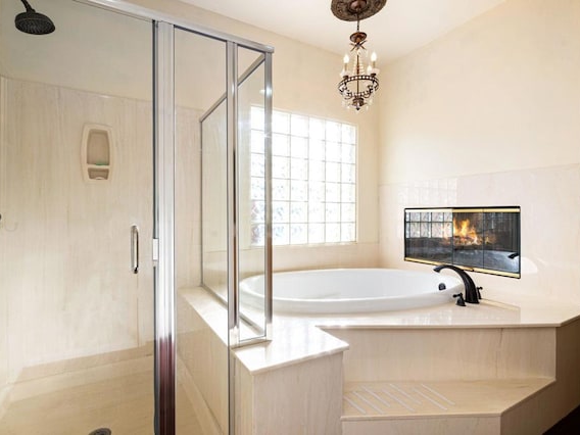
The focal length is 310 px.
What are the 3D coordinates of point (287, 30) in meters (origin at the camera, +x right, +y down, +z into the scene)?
(-0.03, -1.76, 2.91)

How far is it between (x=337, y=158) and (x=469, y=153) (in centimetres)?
124

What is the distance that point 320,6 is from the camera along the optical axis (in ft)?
8.43

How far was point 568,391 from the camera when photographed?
191cm

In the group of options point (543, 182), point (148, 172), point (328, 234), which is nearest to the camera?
point (148, 172)

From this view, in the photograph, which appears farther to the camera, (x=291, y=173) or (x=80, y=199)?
(x=291, y=173)

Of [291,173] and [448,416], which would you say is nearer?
[448,416]

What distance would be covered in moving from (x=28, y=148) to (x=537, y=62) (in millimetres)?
3287

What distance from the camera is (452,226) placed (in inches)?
116

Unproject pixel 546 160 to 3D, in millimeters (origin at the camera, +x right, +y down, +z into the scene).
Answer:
(1871, -415, 2358)

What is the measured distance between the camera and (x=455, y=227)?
9.61 ft

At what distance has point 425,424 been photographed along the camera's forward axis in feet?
4.77

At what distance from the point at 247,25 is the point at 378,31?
1.22m

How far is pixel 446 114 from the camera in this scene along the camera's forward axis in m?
3.02

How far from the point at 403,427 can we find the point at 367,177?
263 centimetres

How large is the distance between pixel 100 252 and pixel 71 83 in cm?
78

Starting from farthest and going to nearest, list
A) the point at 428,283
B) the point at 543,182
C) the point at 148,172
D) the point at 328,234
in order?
the point at 328,234 → the point at 428,283 → the point at 543,182 → the point at 148,172

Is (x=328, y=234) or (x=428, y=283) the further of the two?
(x=328, y=234)

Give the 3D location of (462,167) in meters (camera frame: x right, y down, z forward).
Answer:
(1.56, -0.45, 2.90)

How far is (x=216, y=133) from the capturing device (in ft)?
4.85

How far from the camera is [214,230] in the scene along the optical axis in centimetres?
148

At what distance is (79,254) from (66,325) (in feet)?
1.06

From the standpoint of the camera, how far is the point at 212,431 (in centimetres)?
144
